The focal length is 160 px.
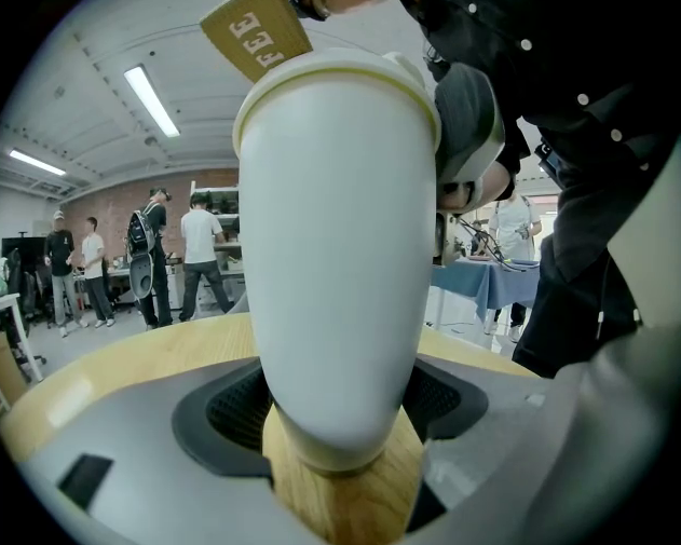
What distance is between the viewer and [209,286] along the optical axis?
201.5 cm

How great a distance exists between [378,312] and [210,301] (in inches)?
111.58

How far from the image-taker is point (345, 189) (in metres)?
0.06

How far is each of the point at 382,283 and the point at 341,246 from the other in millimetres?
23

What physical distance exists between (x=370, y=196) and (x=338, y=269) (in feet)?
0.11

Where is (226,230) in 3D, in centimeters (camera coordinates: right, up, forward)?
(-183.3, 67.9, 227.1)

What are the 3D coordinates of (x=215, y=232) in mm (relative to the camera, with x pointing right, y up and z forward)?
(-1637, 527, 1805)

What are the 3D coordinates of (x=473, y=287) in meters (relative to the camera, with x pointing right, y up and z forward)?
(0.900, -0.102, 0.932)

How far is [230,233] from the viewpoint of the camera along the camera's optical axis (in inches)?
90.42

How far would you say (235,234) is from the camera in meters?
2.31

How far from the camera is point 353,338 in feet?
0.23

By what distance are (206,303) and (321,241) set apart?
113.26 inches

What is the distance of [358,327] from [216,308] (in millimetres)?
2801

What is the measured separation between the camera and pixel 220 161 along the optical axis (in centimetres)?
232.5

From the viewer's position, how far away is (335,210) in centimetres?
6.2

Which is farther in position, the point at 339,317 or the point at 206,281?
the point at 206,281

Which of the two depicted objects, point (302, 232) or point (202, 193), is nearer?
point (302, 232)

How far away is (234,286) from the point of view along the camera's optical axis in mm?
2229

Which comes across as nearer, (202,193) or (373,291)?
(373,291)

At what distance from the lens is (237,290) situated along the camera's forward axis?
7.401 feet

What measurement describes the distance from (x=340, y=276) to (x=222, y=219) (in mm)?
2797
